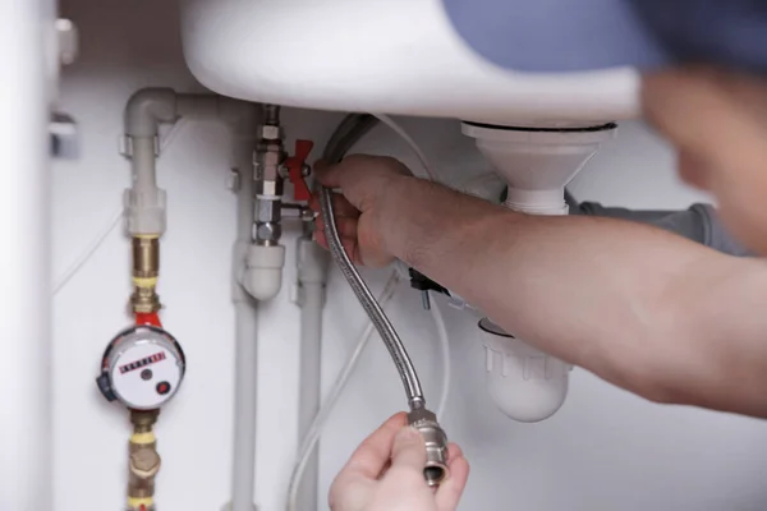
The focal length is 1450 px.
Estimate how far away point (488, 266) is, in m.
0.903
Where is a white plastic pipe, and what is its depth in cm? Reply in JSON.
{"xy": [531, 194], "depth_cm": 104.1}
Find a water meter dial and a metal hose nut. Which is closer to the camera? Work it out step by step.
Water meter dial: pixel (142, 368), depth ≈ 120.3 cm
Metal hose nut: pixel (431, 445), depth ≈ 95.9 cm
Comparison: 95.9 < 120.3
Answer: metal hose nut
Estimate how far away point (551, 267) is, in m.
0.862
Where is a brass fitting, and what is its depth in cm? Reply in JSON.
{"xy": [145, 274], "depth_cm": 119.8}
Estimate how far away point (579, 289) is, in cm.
84.2
